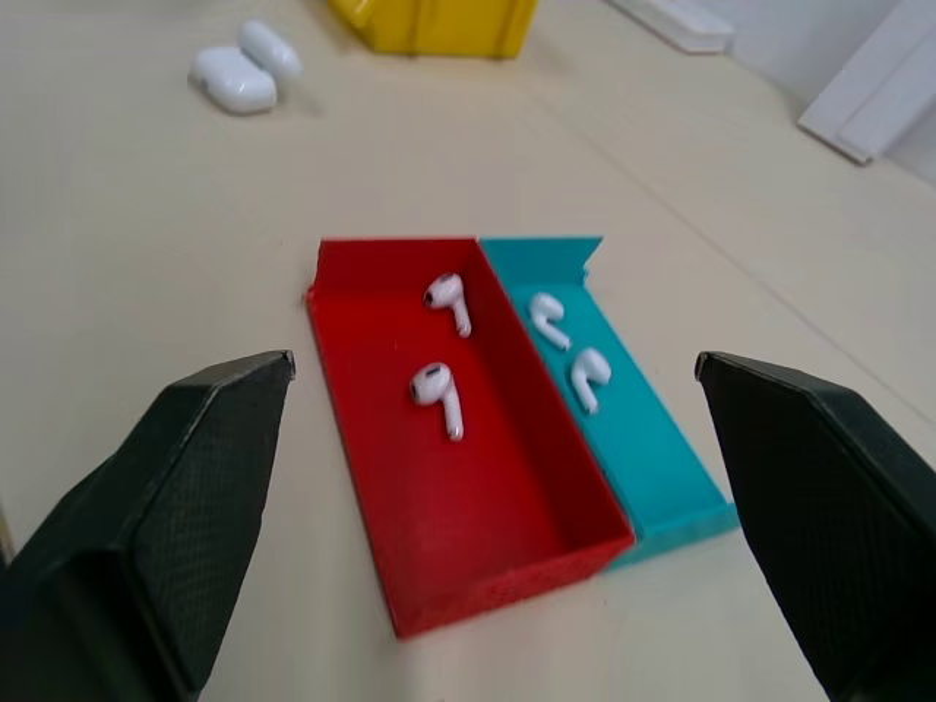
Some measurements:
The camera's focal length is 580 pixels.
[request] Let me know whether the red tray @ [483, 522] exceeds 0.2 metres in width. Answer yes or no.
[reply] no
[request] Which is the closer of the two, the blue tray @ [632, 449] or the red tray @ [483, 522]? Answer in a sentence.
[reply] The closer one is the red tray.
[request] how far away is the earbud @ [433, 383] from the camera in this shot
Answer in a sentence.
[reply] It's 0.235 metres away.
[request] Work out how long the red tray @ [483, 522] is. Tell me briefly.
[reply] 0.149 metres.
